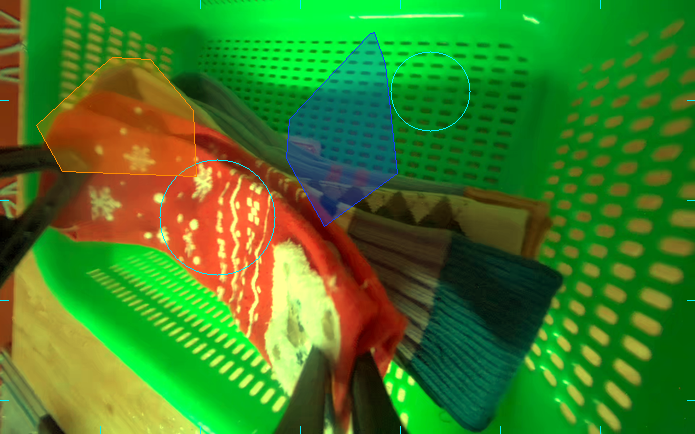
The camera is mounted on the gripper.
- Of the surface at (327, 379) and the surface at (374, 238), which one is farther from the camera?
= surface at (374, 238)
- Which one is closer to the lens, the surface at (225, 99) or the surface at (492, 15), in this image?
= surface at (492, 15)
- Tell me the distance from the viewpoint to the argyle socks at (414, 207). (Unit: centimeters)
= 13.3
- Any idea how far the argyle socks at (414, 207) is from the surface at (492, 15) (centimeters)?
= 11.7
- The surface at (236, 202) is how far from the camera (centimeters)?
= 13.6
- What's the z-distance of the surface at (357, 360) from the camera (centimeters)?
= 8.1
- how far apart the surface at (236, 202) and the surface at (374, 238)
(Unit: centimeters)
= 7.8
